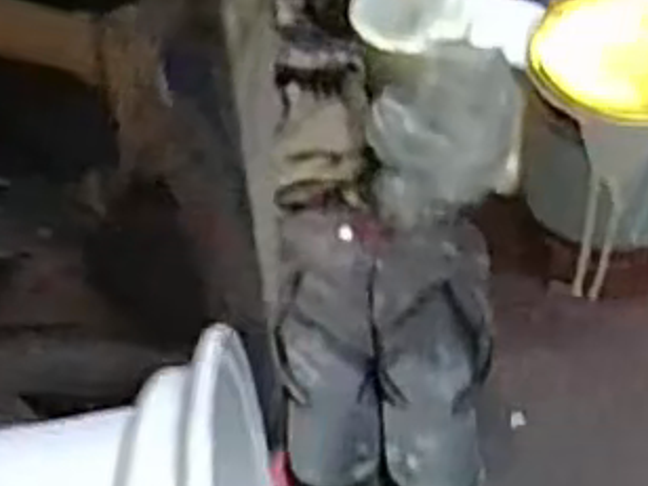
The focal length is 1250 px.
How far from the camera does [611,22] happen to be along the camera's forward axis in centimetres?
96.6

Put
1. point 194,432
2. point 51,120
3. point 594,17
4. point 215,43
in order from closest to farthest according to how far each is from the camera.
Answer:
point 194,432, point 215,43, point 51,120, point 594,17

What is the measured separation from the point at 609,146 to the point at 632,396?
21.2 centimetres

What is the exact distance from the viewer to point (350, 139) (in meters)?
1.189

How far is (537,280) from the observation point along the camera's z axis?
3.532ft

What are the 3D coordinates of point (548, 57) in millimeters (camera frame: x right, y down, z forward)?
(175, -144, 960)

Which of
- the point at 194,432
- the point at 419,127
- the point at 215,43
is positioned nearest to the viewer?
the point at 194,432

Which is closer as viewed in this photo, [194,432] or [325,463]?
[194,432]

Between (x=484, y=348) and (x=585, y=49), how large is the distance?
0.256 m

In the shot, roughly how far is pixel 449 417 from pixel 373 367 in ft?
0.249

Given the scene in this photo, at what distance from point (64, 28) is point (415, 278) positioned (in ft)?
1.312

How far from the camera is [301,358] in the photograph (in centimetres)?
104.8

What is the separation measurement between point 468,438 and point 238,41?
14.36 inches

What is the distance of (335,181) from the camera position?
119.0 cm

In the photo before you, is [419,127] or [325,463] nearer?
[325,463]

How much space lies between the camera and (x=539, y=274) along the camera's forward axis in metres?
1.083

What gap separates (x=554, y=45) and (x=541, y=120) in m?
0.067

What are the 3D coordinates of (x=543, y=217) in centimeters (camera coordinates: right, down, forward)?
(18.7, -2.1, 105.4)

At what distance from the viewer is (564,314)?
1.057m

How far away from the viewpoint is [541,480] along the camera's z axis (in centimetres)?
97.2

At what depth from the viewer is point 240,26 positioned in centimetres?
86.9

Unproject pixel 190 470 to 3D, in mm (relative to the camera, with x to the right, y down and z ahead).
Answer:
(-52, 89, 504)
